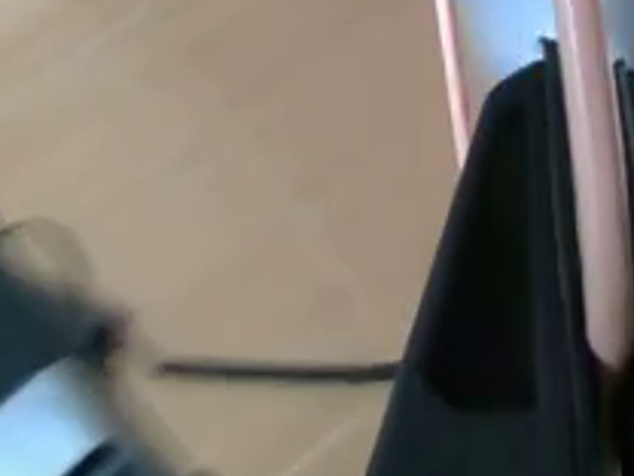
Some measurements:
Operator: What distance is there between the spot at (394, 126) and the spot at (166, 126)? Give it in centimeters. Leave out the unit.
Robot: 36.1
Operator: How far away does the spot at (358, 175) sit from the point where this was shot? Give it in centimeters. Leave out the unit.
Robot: 134.6
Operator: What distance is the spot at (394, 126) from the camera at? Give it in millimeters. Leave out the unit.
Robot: 1361
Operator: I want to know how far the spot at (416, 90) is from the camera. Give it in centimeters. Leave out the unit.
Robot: 137.6
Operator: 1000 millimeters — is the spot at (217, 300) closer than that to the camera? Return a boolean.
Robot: false
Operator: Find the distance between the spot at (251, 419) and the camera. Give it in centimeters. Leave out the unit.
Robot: 125.3
